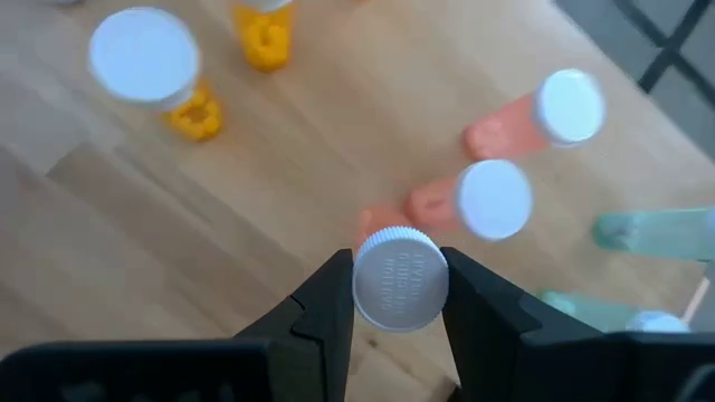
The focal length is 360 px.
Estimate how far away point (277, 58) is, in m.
0.156
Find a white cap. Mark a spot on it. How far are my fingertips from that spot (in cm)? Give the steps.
Where the fingertips would meet: at (400, 263), depth ≈ 10.9 cm
White cap: at (400, 274), depth ≈ 9.1 cm
Forward = object depth - fingertip depth = 9.1 - 10.9 = -1.8 cm
Right of the fingertips ≈ -0.2 cm
Down from the fingertips ≈ 0.0 cm
Straight-line distance = √(forward² + right² + down²) = √((-1.8)² + (-0.2)² + 0.0²) = 1.8 cm
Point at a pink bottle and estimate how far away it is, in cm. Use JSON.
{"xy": [554, 117], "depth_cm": 12.4}
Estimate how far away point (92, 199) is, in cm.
27.0
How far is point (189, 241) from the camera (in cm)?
28.3
